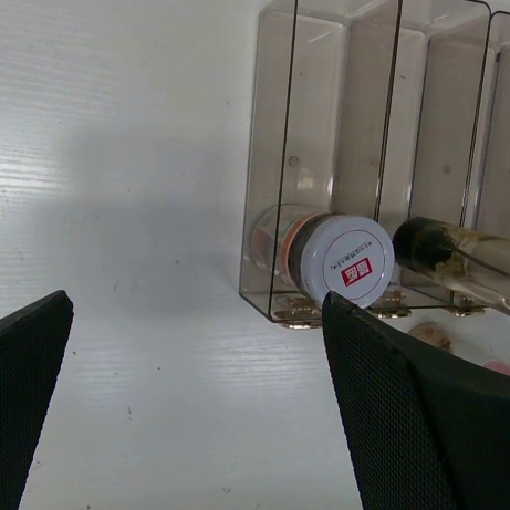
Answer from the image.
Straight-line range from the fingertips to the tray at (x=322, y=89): 26.3 centimetres.
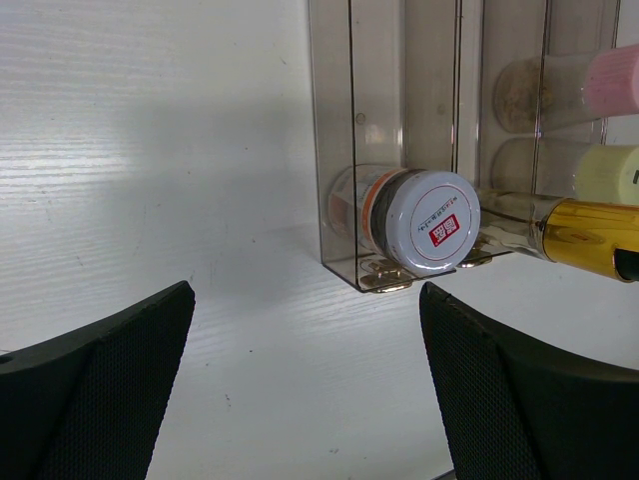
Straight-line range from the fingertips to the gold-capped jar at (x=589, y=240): 17.2 centimetres.
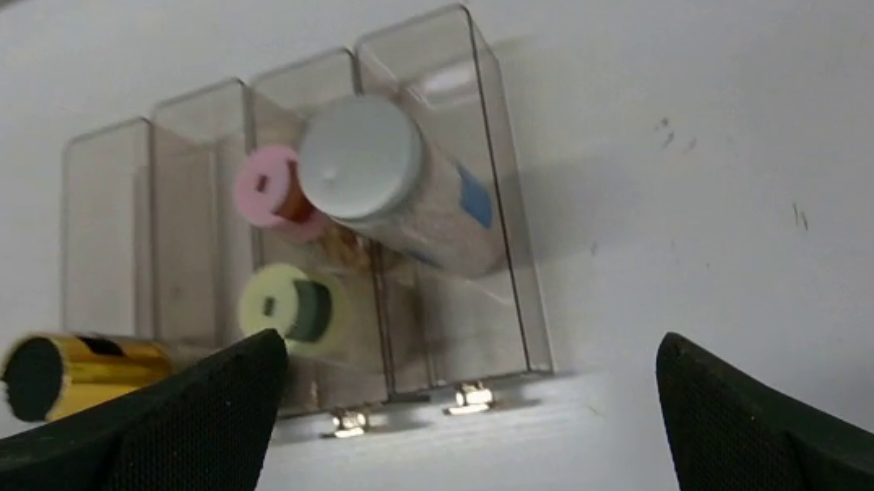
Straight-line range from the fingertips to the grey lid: 14.4 centimetres.
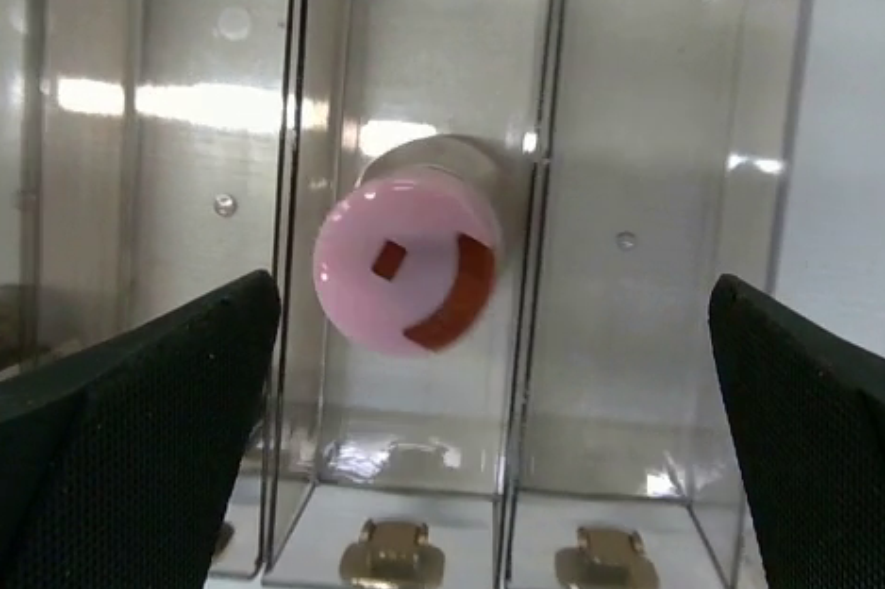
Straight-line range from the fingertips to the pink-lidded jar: 4.4 centimetres.
